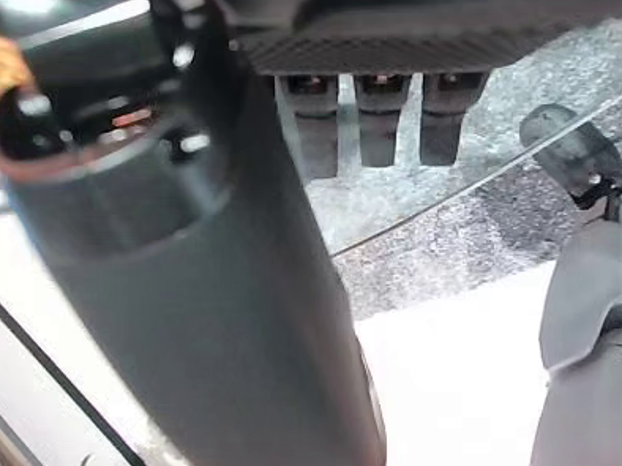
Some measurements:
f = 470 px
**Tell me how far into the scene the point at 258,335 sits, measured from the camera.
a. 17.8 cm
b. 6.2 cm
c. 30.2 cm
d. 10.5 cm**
b.

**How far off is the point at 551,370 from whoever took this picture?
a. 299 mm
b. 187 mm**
a.

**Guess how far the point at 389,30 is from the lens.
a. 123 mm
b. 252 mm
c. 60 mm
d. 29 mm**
c.

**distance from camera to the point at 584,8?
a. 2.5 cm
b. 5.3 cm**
b.

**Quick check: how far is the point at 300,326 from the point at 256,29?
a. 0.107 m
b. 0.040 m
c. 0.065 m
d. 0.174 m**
b.

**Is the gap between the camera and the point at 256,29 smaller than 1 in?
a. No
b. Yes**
a.

